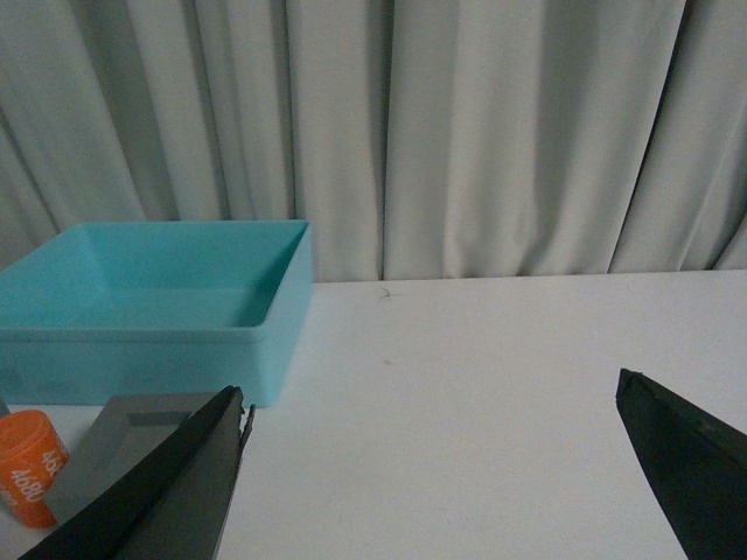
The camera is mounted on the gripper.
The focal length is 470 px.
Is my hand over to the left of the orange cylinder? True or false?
False.

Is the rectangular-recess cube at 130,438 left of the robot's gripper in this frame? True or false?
True.

